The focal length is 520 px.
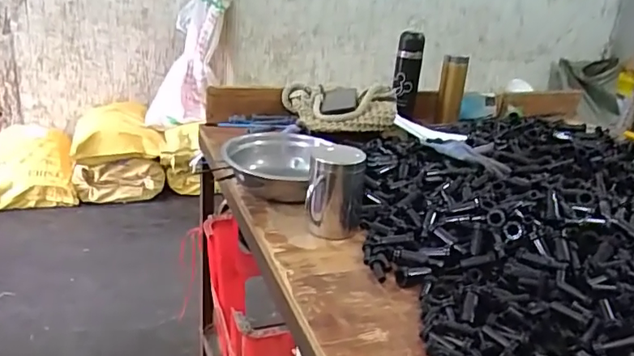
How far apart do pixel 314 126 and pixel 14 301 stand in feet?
3.98

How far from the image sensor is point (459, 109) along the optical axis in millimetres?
1319

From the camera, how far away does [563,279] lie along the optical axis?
569 mm

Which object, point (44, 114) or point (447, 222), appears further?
point (44, 114)

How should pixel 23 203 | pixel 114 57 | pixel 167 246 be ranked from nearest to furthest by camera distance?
1. pixel 167 246
2. pixel 23 203
3. pixel 114 57

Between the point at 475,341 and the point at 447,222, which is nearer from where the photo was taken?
the point at 475,341

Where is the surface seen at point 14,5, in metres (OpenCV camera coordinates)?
(-1.366, -0.781, 2.324)

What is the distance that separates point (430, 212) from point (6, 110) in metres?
2.44

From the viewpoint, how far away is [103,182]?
2.23m

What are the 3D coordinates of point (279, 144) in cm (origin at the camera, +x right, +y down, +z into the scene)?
(-6.9, -6.2, 94.7)

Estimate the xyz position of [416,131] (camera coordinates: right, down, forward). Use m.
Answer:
(0.207, -0.097, 1.073)

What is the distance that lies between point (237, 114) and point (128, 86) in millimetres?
1632

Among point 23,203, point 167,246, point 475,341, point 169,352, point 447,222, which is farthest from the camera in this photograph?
point 23,203

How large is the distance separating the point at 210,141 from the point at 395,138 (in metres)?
0.39

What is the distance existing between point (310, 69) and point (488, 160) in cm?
192.8

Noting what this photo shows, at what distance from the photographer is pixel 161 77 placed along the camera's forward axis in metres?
2.60

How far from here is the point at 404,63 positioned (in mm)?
1234

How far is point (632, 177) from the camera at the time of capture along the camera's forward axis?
87.8cm

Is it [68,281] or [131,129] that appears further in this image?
[131,129]

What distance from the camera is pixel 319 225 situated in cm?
74.7

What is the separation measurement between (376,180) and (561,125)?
1.531 feet

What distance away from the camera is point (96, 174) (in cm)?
220.5

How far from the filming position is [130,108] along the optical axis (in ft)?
8.38
